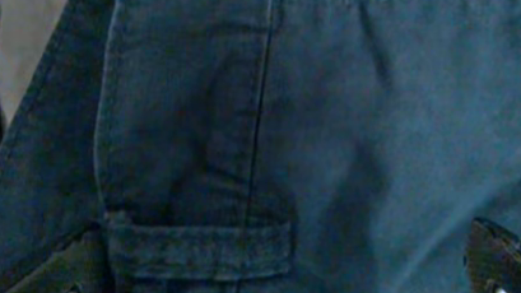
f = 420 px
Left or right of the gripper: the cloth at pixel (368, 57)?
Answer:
right
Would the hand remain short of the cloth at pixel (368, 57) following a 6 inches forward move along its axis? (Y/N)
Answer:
N
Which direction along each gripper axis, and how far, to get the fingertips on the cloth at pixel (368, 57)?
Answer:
right: 1.0 inches, then up: 0.9 inches, then forward: 2.2 inches
